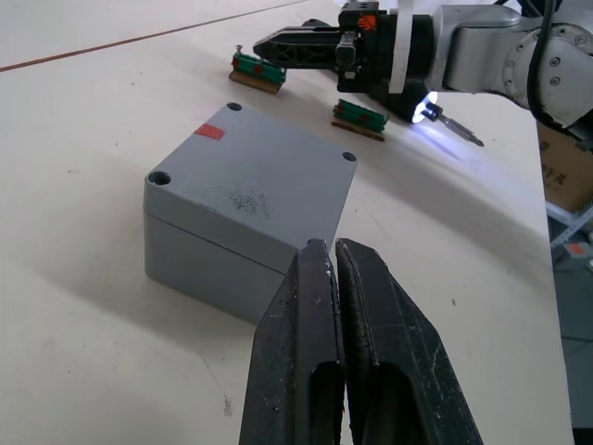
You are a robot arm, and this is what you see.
The estimated distance from the spot at 374,287 to the lid seen at 259,166 is 3.8 in.
The depth of the spot at 266,149 is 6.5 in.
Of the spot at 374,287 and the lid seen at 259,166, the one farther from the camera is the lid seen at 259,166.
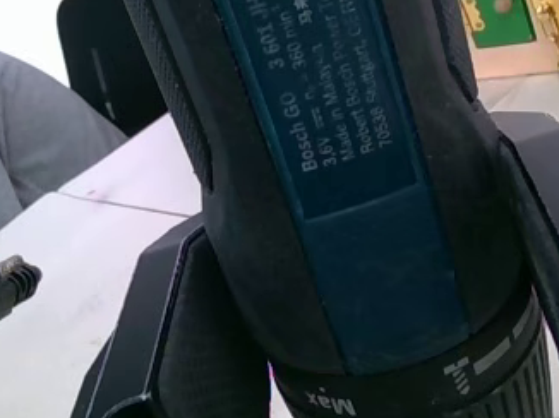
The estimated distance from the spot at 491,194 to the spot at 31,290 is 5.7 in.
The depth of the spot at 167,14 is 2.5 in.
Of the spot at 31,290 and the spot at 168,345, the one farther from the camera is the spot at 31,290.
